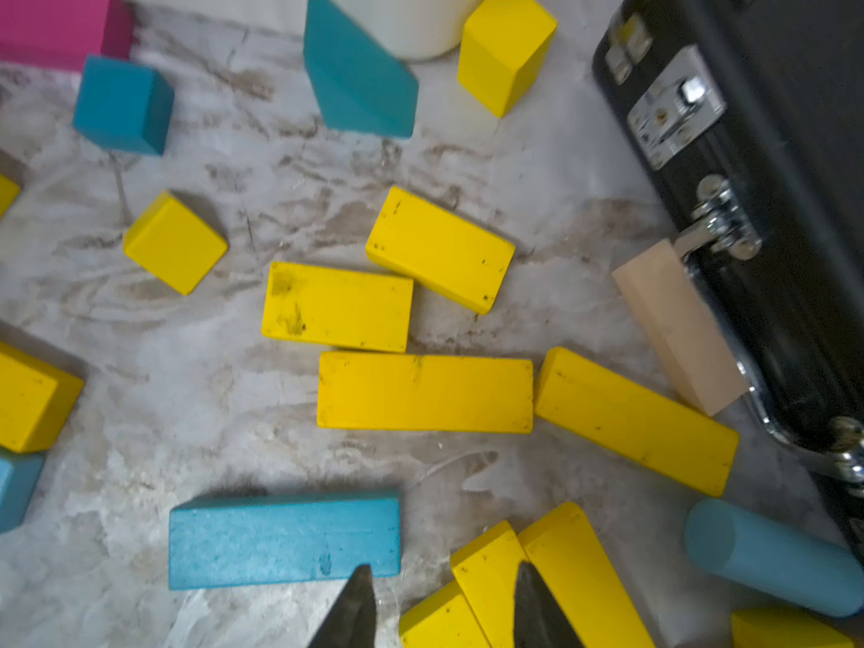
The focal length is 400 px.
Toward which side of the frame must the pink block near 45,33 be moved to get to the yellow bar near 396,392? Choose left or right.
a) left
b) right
b)
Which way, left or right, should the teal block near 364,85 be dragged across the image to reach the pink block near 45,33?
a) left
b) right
a)
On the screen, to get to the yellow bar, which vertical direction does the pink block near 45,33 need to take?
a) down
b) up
a)
